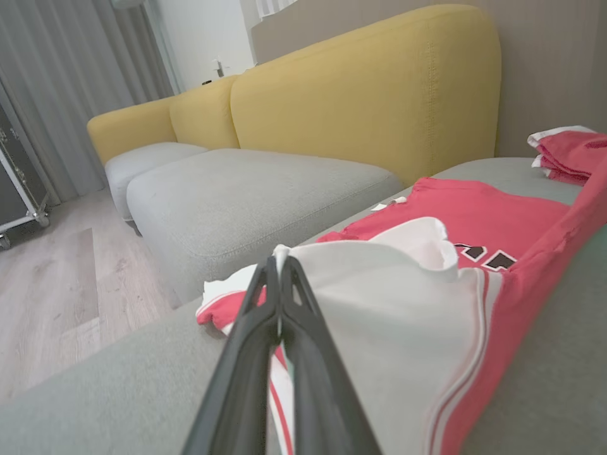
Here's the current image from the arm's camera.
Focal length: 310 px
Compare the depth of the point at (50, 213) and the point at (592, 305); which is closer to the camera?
The point at (592, 305).
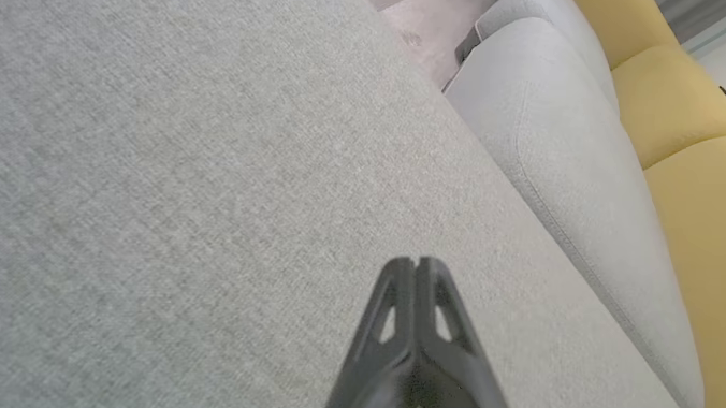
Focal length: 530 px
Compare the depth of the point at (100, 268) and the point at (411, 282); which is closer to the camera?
The point at (411, 282).
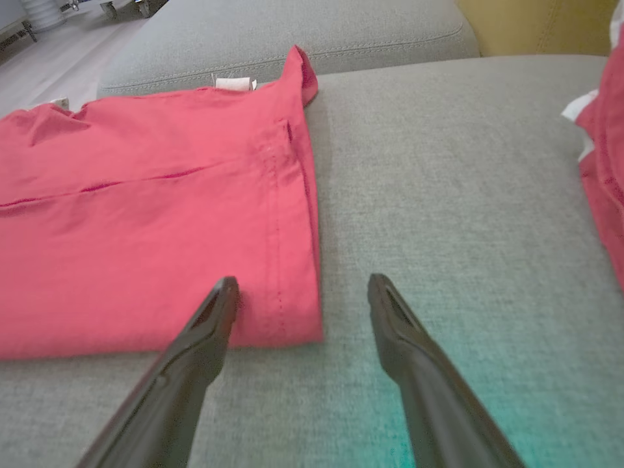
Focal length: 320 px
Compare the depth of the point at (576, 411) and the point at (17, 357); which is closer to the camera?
The point at (576, 411).
